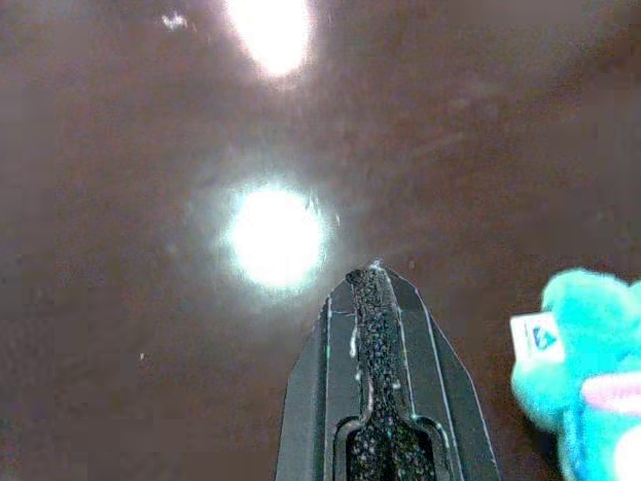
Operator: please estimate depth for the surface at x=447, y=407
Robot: approximately 68 millimeters
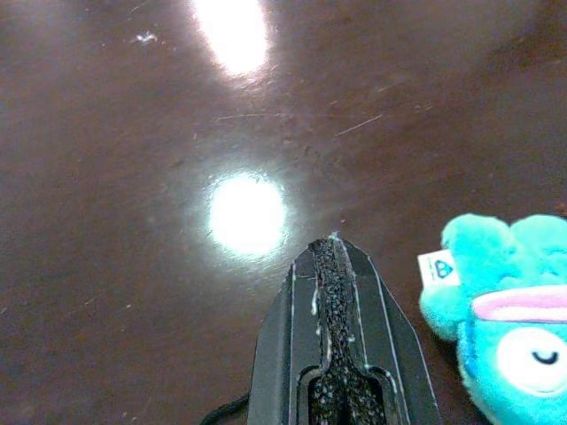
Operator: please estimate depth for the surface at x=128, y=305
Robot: approximately 206 millimeters
